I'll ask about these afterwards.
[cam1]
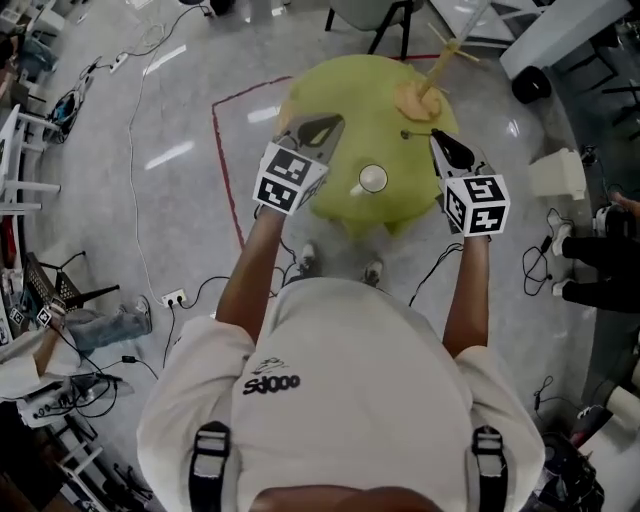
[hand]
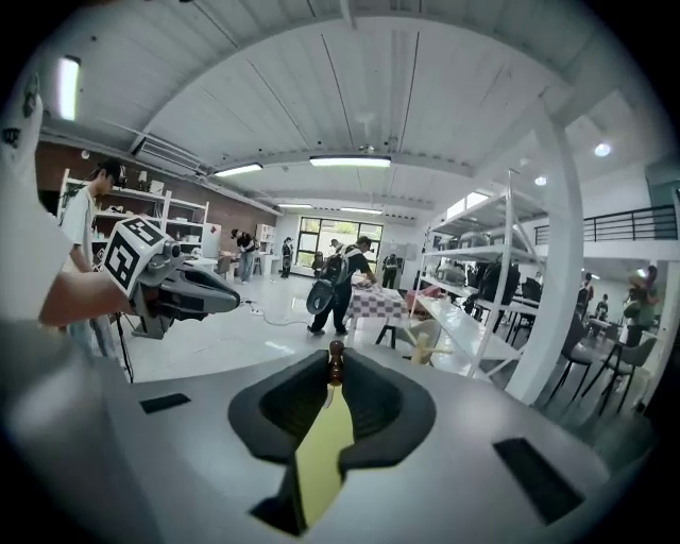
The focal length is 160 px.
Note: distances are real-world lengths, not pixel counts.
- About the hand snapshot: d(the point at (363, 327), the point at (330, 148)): 3.12 m
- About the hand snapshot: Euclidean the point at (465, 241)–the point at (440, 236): 4.24 m
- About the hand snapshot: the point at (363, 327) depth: 2.73 m
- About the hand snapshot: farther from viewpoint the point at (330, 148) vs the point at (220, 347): The point at (330, 148)
